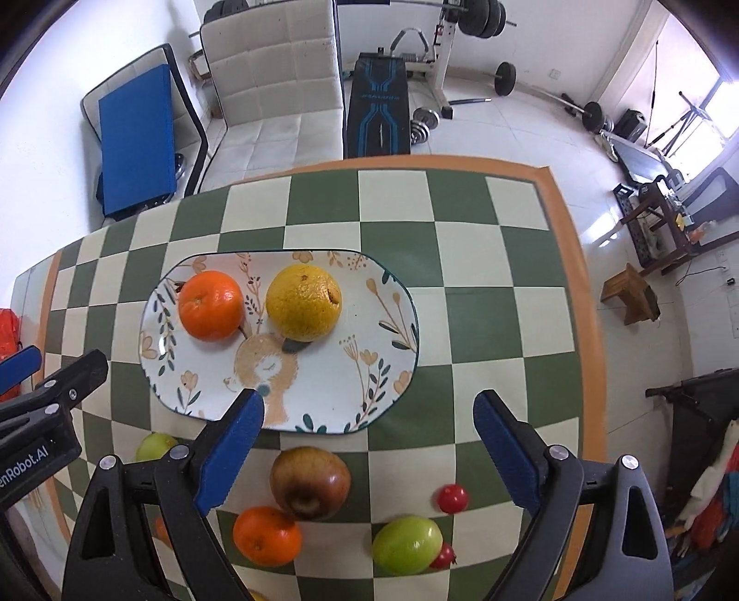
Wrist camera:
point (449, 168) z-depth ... 314 millimeters
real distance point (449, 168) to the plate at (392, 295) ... 197 millimeters
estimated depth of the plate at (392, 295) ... 247 millimeters
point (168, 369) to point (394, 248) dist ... 265 millimeters
